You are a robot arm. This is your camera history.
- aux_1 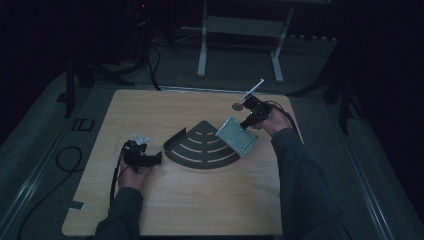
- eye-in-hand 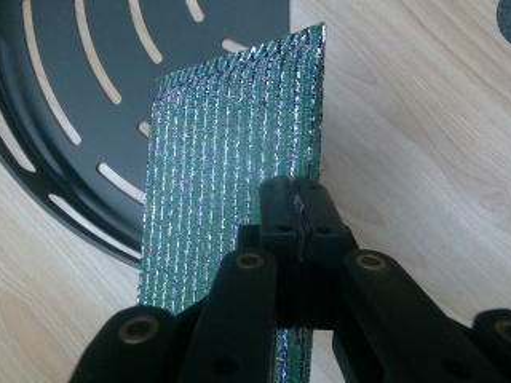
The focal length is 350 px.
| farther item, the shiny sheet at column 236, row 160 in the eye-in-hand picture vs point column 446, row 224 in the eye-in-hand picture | point column 446, row 224 in the eye-in-hand picture |
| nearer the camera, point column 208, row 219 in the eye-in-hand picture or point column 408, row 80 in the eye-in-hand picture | point column 208, row 219 in the eye-in-hand picture |
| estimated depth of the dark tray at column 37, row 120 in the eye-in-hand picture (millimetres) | 244 |
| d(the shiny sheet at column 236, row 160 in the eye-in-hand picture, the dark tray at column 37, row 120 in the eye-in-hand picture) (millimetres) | 181 |
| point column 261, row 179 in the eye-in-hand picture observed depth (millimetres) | 135 |
